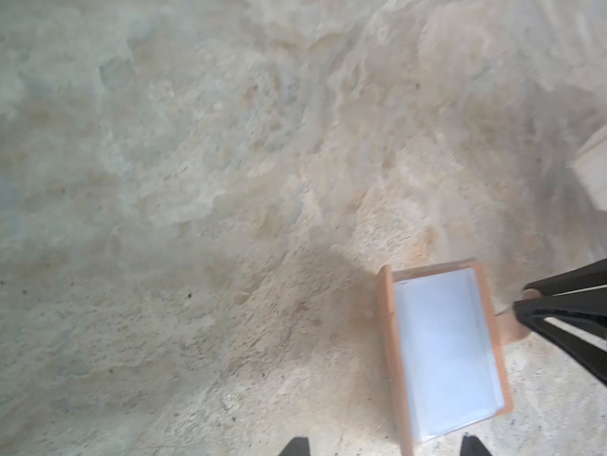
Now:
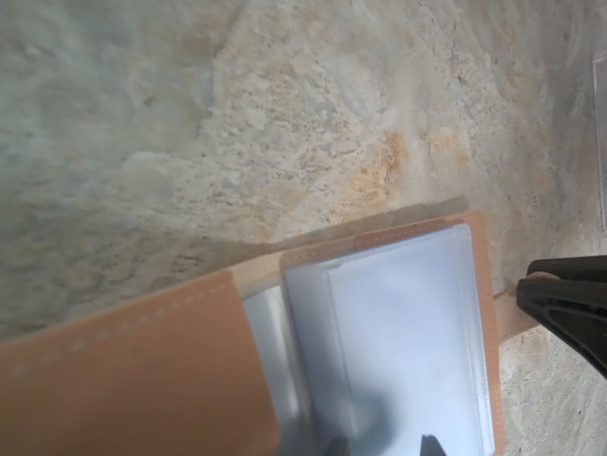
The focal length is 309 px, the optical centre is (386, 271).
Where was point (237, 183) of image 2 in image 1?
[363, 253]
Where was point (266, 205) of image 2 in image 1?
[373, 261]
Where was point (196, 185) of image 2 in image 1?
[350, 254]
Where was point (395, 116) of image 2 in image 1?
[429, 219]
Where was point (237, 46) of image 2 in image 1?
[365, 204]
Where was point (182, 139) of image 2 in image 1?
[347, 239]
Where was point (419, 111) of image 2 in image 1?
[442, 215]
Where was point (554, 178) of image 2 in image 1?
[542, 239]
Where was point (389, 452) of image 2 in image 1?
[432, 381]
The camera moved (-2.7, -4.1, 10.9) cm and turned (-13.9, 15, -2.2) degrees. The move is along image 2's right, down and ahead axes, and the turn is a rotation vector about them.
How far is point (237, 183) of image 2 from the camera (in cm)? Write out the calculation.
Same point in image 1: (363, 253)
Lens distortion: small
Corrected for the turn = (363, 253) rotated by (13.9, -15, 2.2) degrees = (277, 169)
Disparity in x = 277 − 237 = 40 px
Pixels from centre = 277 − 386 = -109 px
Depth = (focal length × move right − pixels from centre × move ahead) / disparity = (309 × (-2.7) − (-109) × 10.9) / 40 = (-834.3 − (-1188.1)) / 40 = 353.8 / 40 = 8.8 cm
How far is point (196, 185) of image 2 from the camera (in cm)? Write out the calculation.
Same point in image 1: (350, 254)
Lens distortion: small
Corrected for the turn = (350, 254) rotated by (13.9, -15, 2.2) degrees = (261, 169)
Disparity in x = 261 − 196 = 65 px
Pixels from centre = 261 − 386 = -125 px
Depth = (focal length × move right − pixels from centre × move ahead) / disparity = (309 × (-2.7) − (-125) × 10.9) / 65 = (-834.3 − (-1362.5)) / 65 = 528.2 / 65 = 8.1 cm
